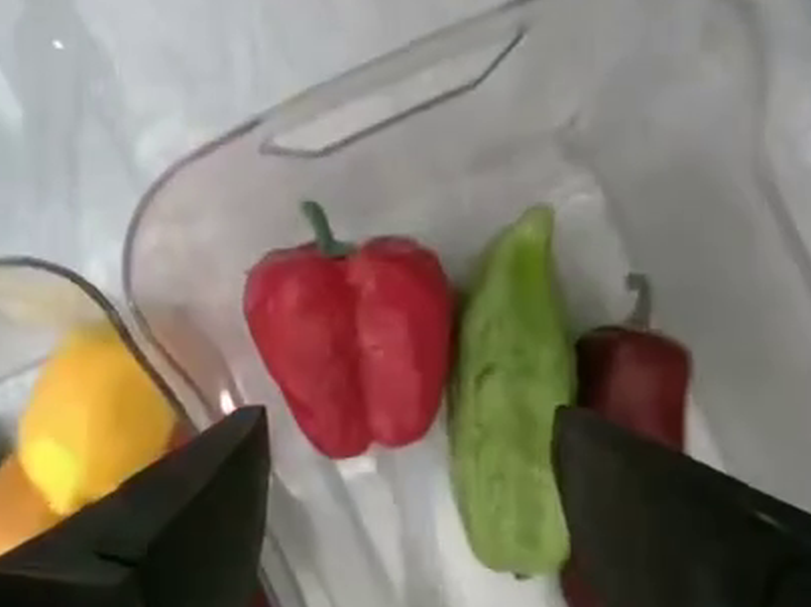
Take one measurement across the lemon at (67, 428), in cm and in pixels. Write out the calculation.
True size ≈ 5.1 cm
Edge pixels: (21, 461), (147, 373)
Apparent size = √((147 - 21)² + (461 - 373)²) = 154 px
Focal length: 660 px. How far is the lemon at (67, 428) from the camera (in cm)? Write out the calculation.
Distance = focal length · true size / apparent size = 660 · 5.1 / 154 = 21.9 cm
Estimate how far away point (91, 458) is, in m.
0.215
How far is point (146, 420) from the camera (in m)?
0.224
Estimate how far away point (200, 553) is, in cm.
7.2
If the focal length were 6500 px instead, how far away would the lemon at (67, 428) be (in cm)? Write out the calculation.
Distance = focal length · true size / apparent size = 6500 · 5.1 / 154 = 215.3 cm
